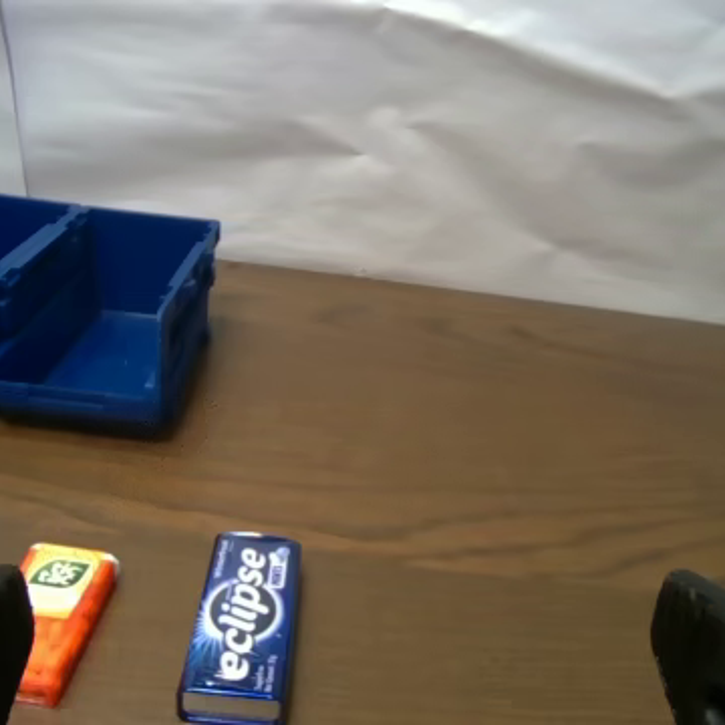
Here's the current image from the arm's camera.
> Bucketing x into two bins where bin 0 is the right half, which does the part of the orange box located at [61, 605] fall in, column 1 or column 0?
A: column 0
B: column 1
B
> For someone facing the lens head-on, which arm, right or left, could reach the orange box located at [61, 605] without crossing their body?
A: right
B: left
A
